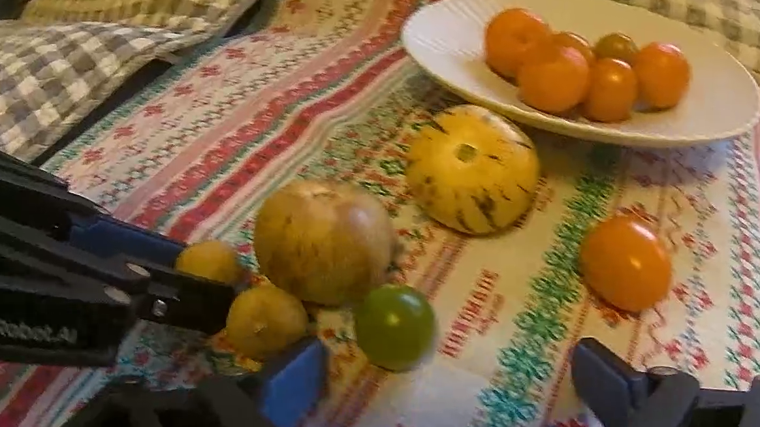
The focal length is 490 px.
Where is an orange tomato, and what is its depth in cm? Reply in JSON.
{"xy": [625, 261], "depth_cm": 16.4}
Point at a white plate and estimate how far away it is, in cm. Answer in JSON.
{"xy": [723, 102], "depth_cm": 23.4}
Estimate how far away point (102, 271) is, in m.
0.10
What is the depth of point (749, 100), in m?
0.23
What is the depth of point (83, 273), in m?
0.10
